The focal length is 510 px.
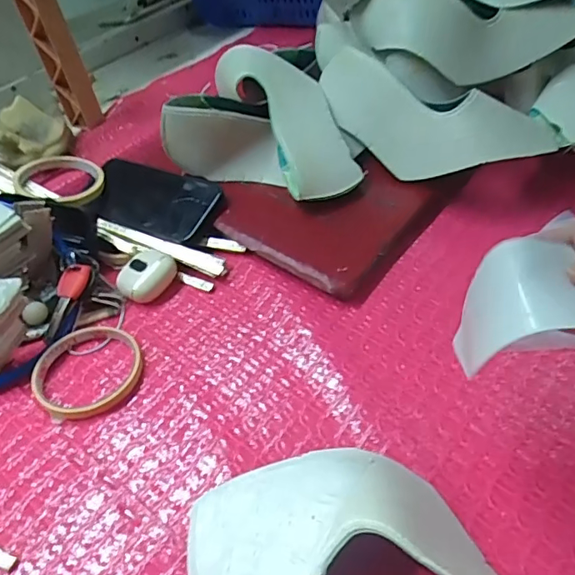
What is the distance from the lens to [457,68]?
515 mm

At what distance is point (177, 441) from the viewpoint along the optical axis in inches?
14.70

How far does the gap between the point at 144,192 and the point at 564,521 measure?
462 mm

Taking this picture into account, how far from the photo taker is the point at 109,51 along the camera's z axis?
900mm

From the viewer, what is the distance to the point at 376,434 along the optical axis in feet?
1.168

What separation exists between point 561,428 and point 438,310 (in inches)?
5.02

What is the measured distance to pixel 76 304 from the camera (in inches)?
17.95

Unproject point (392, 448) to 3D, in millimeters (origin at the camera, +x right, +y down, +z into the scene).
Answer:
(71, 110, 348)

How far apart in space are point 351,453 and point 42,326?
305 millimetres

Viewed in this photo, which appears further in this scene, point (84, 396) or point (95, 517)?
point (84, 396)

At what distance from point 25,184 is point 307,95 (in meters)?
0.326

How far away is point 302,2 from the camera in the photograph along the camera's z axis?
2.596 feet

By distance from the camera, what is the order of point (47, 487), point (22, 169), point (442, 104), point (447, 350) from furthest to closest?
point (22, 169) > point (442, 104) > point (447, 350) > point (47, 487)

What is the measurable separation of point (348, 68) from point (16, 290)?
0.386 m

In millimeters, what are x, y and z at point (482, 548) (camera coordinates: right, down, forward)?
(115, 153, 300)

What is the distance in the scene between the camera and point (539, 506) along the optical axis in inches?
12.47

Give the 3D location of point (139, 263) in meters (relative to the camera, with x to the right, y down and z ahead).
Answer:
(-0.138, -0.022, 0.474)

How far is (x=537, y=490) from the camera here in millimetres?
323

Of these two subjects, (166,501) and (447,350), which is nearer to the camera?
(166,501)

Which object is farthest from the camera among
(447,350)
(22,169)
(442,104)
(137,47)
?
(137,47)

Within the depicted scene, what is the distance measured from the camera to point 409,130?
52.4 cm

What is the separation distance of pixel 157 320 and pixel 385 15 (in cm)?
37.1

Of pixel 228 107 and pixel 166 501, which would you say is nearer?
pixel 166 501
